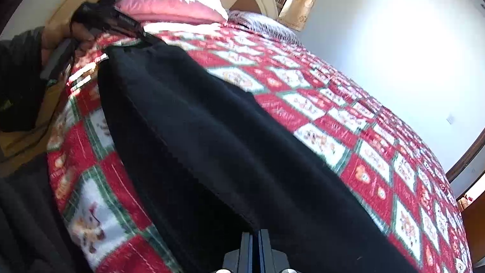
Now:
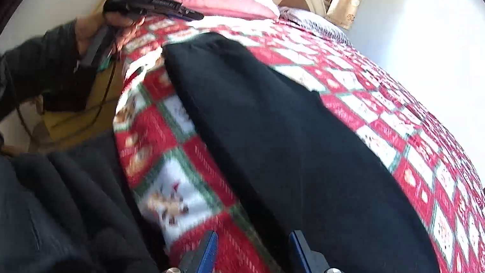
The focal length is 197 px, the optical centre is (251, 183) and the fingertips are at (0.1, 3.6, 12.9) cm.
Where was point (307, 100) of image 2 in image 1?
[238, 101]
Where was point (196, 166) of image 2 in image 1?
[111, 186]
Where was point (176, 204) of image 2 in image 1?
[94, 229]
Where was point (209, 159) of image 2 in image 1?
[124, 177]
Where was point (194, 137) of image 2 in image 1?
[112, 154]
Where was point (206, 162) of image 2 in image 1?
[121, 180]
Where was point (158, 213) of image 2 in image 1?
[80, 240]
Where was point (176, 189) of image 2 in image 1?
[93, 213]
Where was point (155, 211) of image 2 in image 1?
[78, 238]
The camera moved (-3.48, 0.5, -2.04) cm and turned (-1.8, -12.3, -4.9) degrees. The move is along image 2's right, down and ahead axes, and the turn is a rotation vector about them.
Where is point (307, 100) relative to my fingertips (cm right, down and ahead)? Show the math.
In image 1: (238, 101)
Lens distortion: too large to triangulate
Depth by eye ≈ 23.0 cm
Right of the camera ≈ 7.2 cm
Down from the camera ≈ -10.6 cm
Offset = (right, down, depth) − fingertips = (7.2, -10.6, 23.0) − (0.1, 3.6, 12.9) = (7.1, -14.2, 10.1) cm
Between the fingers? no
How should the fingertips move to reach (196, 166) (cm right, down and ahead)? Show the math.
In image 1: (111, 186)
Lens distortion: too large to triangulate
Depth by eye ≈ 17.9 cm
Right of the camera ≈ -5.2 cm
Down from the camera ≈ -1.6 cm
Offset = (right, down, depth) − fingertips = (-5.2, -1.6, 17.9) − (0.1, 3.6, 12.9) = (-5.3, -5.2, 5.0) cm
Between the fingers? no
